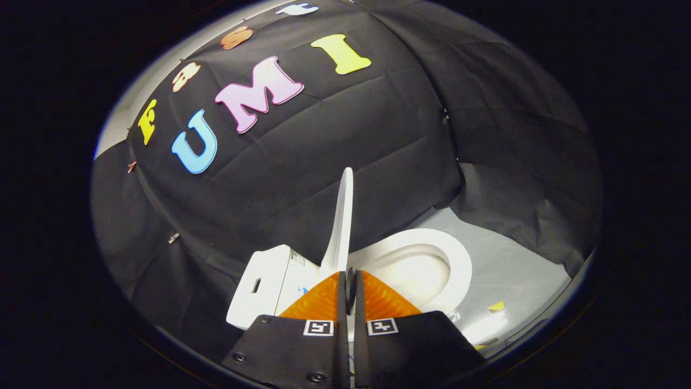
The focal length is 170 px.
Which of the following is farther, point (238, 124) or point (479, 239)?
point (479, 239)

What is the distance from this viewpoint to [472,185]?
3.209 ft

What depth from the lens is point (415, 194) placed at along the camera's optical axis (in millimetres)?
1017

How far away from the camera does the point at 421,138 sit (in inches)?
32.80

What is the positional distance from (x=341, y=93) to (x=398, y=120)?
1.038 ft

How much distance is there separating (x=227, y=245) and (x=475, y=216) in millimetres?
1762

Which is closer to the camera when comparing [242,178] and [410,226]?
[242,178]

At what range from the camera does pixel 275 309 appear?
328 mm

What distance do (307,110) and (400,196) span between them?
73.5cm

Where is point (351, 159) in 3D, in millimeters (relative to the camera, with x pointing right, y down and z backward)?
(6, -210, -832)

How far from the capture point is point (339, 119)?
720 mm

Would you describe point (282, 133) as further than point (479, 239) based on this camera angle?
No

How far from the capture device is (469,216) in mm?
999

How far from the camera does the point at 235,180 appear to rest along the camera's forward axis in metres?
0.770

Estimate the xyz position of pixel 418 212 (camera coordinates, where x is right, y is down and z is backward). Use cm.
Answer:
(45.3, 11.4, -110.2)

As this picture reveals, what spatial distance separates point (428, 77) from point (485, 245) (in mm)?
1113

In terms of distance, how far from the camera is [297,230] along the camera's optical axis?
3.288ft
